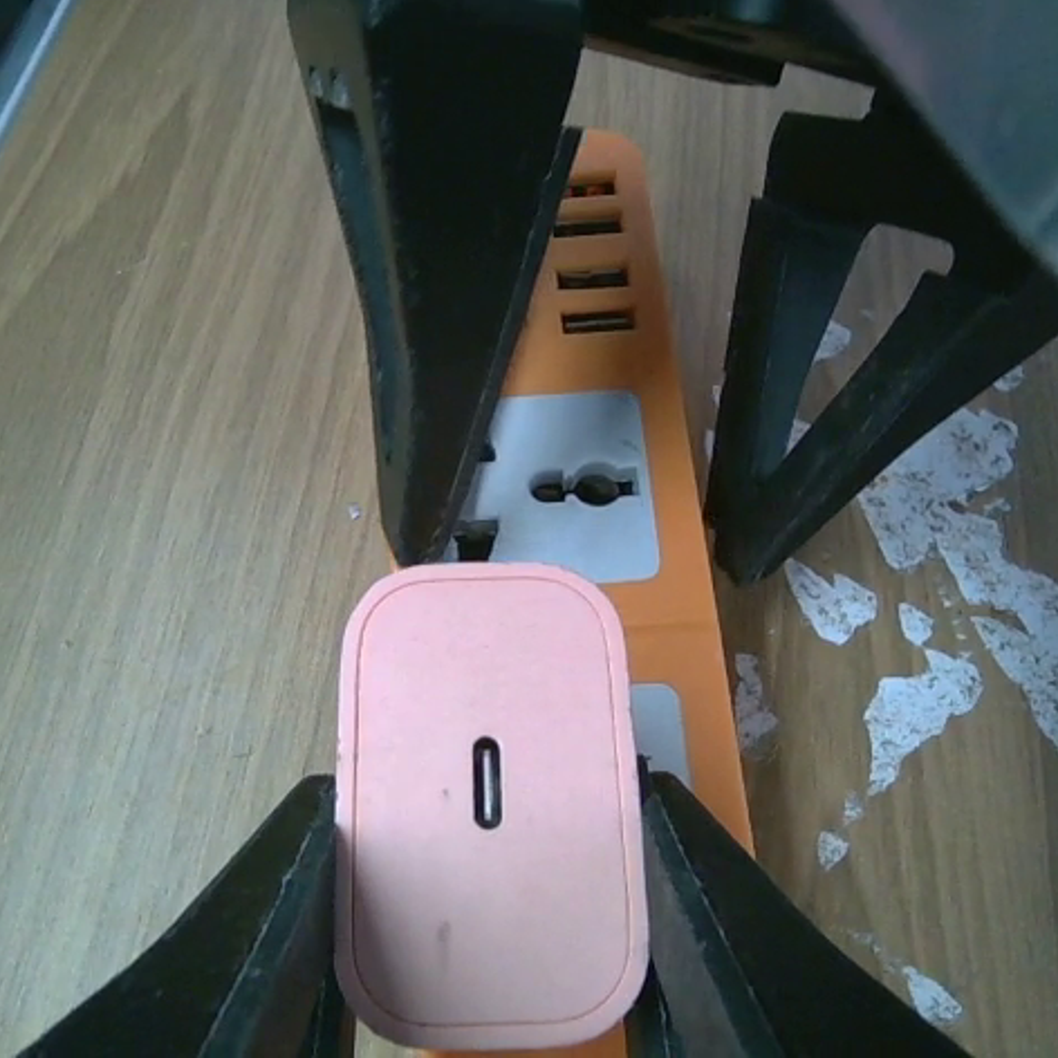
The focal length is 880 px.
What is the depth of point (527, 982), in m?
0.073
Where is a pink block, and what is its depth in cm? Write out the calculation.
Position in the image: (503, 935)
Edge pixels: (337, 808), (637, 808)
Size in the image = 637 - 337 = 300 px
True size ≈ 2.7 cm
Distance = focal length · true size / size in the image = 880 · 2.7 / 300 = 7.9 cm
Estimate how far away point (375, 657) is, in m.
0.083
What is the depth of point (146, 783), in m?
0.152
